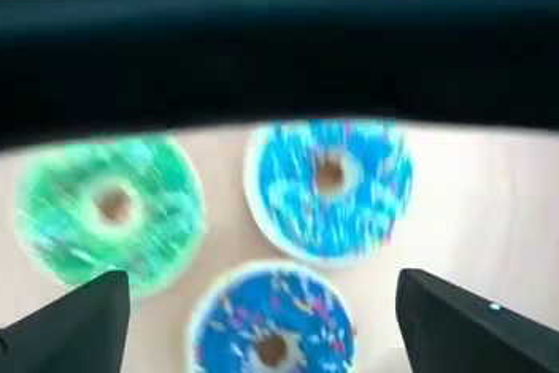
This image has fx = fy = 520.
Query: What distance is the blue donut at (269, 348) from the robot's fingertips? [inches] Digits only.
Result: 2.3
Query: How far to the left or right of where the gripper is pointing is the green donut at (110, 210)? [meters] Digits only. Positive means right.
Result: -0.044
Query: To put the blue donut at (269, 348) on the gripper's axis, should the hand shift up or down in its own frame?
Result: down
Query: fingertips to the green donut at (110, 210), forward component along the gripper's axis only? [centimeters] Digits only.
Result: 4.8
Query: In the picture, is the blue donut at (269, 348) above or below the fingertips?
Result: below
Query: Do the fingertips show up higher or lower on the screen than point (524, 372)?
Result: higher
